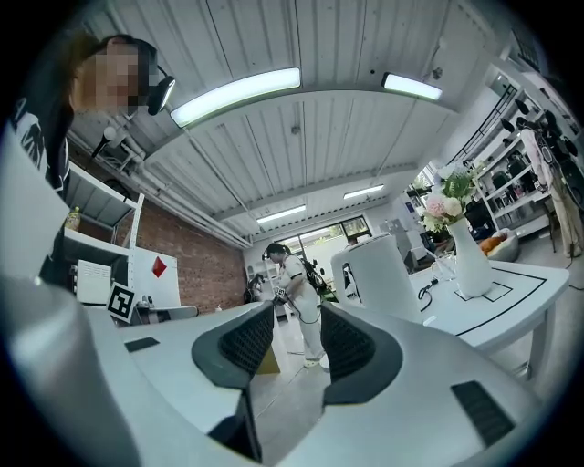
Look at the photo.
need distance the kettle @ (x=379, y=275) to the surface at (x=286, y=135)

Roughly 2.19m

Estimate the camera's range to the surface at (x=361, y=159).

Roughly 2.60m

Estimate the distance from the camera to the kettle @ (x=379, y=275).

Roughly 0.29m

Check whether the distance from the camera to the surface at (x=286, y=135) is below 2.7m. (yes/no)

Yes

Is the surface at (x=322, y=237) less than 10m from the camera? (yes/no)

Yes

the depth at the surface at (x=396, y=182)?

Roughly 3.65m

